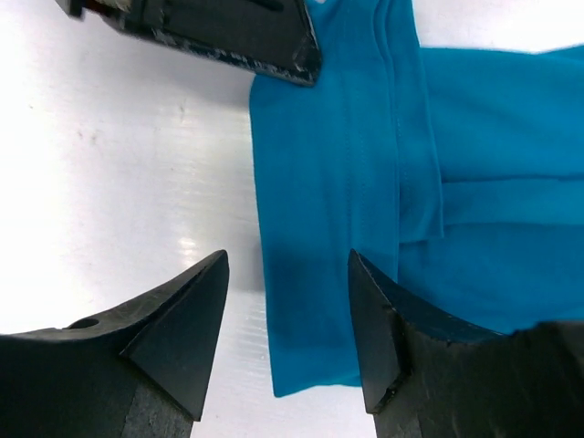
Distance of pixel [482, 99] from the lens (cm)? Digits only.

15.7

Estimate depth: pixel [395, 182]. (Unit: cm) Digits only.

16.1

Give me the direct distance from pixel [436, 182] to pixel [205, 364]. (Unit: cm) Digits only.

12.0

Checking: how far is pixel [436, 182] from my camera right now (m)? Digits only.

0.159

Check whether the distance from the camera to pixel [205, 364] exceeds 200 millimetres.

No

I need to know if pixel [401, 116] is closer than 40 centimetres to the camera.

Yes

